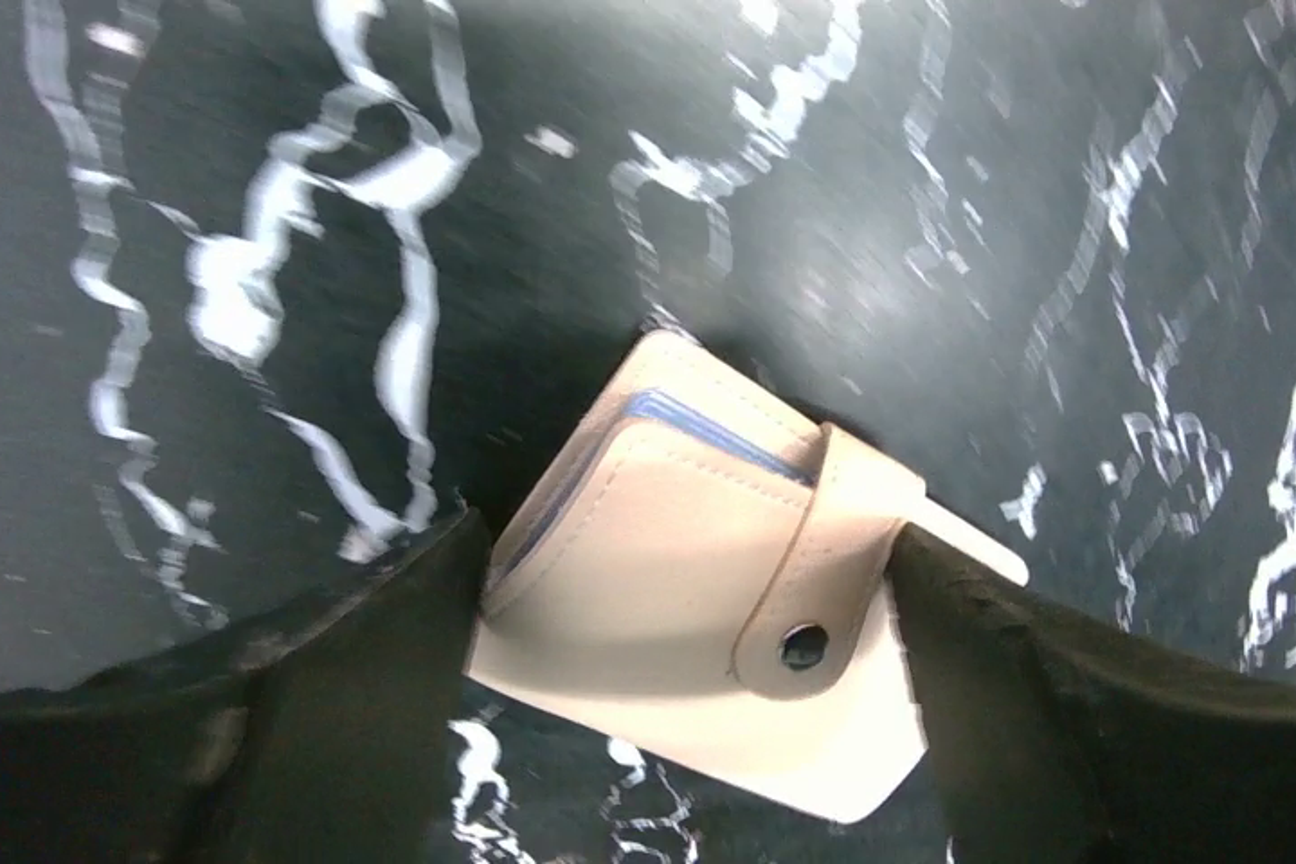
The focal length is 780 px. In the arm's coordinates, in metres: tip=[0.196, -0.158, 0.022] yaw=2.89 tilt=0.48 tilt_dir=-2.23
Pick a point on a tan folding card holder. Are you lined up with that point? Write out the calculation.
Tan folding card holder: at (688, 612)
Going straight down, the gripper lands at: (681, 532)
Offset right in the image ≈ -0.002 m
Offset up in the image ≈ -0.006 m
Image right, in the arm's axes = (cos(yaw), sin(yaw)) = (cos(2.89), sin(2.89)) = (-0.969, 0.249)
Image up, in the arm's axes = (-sin(yaw), cos(yaw)) = (-0.249, -0.969)
Move = offset right × image right + offset up × image up = -0.002 × (-0.969, 0.249) + (-0.006) × (-0.249, -0.969) = (0.003, 0.005) m
Target = tip + move = (0.196, -0.158) + (0.003, 0.005) = (0.199, -0.153) m
Length of the move = √(0.003² + 0.005²) = 0.006 m
Lined up (within 0.02 m)? 0.006 < 0.02, so yes
